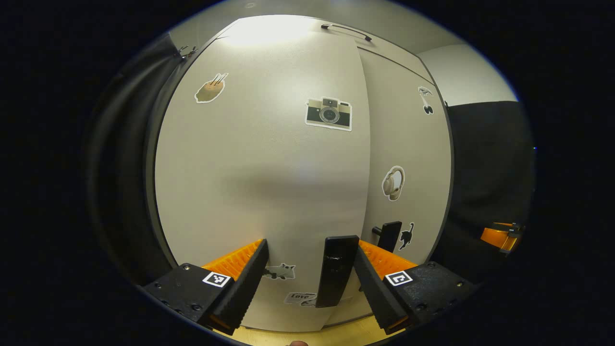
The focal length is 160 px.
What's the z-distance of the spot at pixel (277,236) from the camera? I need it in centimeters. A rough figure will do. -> ~14 centimeters
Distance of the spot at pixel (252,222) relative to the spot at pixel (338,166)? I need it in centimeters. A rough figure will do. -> ~10 centimeters
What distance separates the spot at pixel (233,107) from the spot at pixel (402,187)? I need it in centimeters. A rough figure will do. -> ~23 centimeters
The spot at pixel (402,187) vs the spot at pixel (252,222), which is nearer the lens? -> The spot at pixel (252,222)
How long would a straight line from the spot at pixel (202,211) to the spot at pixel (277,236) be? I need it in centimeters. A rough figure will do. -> ~9 centimeters
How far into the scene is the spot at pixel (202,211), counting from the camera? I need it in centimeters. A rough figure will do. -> ~13 centimeters
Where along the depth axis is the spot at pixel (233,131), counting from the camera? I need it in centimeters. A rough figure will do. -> ~13 centimeters
